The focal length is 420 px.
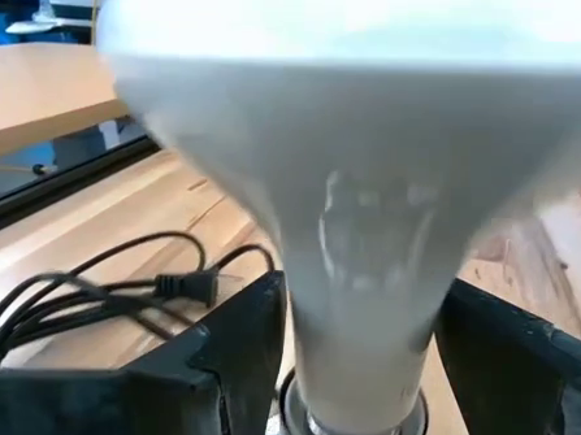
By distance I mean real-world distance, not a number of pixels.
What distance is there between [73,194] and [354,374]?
404mm

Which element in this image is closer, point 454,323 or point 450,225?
point 450,225

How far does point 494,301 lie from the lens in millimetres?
81

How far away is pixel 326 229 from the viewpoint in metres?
0.066

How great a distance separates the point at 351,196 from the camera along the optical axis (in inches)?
2.35

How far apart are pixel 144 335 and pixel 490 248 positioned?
0.266 m

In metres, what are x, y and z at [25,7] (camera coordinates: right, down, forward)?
(-1.538, -1.224, 2.486)

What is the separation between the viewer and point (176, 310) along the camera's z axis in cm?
25.7

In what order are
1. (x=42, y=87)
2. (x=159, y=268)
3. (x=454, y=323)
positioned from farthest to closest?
(x=42, y=87)
(x=159, y=268)
(x=454, y=323)

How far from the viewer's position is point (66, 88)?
62.4cm

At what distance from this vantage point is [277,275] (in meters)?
0.101

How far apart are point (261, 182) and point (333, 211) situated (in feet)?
0.037

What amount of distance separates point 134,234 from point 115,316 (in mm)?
112

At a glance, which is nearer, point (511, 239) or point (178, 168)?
point (511, 239)

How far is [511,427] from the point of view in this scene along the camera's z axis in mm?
66

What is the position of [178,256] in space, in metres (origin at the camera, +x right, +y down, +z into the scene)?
(-0.084, 0.029, 0.320)

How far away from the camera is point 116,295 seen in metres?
0.248
